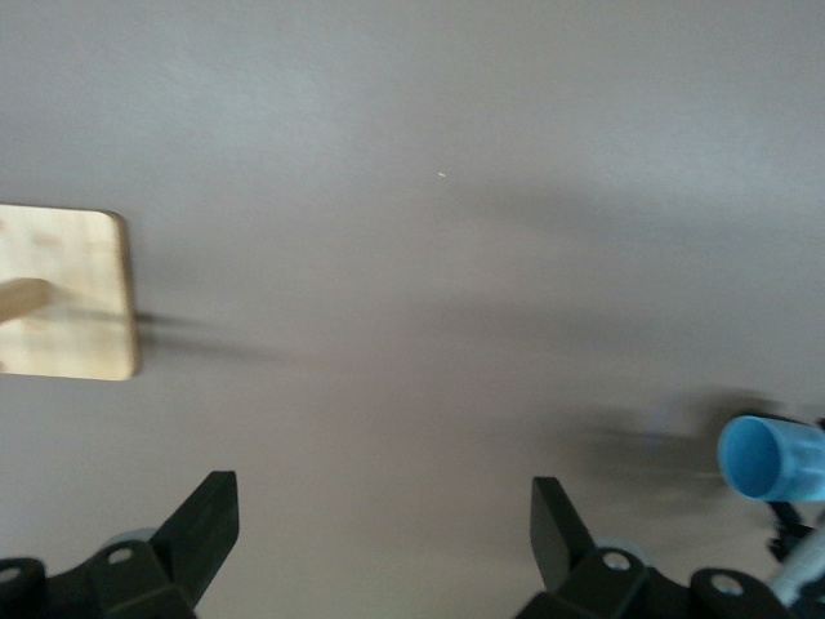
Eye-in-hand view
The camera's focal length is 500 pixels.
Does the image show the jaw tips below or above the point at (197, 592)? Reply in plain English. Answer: The jaw tips appear above the point at (197, 592) in the image.
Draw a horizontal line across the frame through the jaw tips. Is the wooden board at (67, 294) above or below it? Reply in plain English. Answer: In the frame, the wooden board at (67, 294) is above the jaw tips.
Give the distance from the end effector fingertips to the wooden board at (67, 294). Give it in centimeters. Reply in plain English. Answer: Around 42.4 cm to the wooden board at (67, 294).
